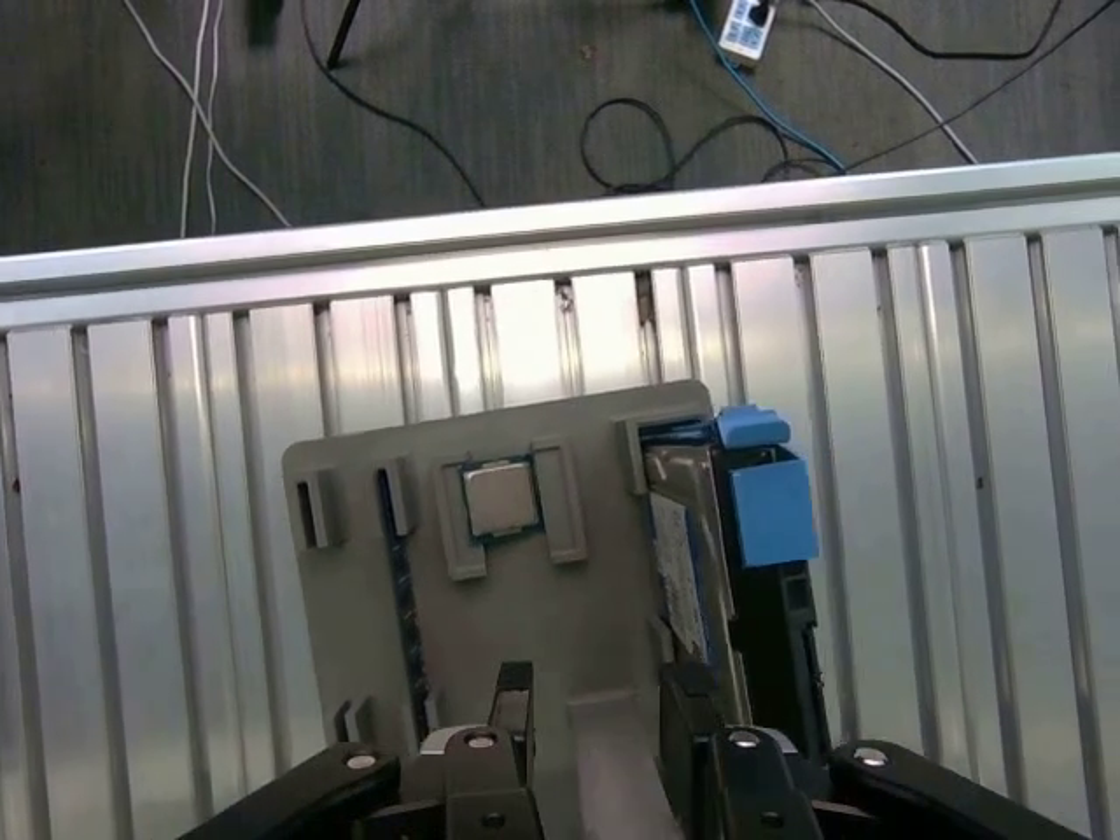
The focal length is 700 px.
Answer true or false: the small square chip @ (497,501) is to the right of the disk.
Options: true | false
false
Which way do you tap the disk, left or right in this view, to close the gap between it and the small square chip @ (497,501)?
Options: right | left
left
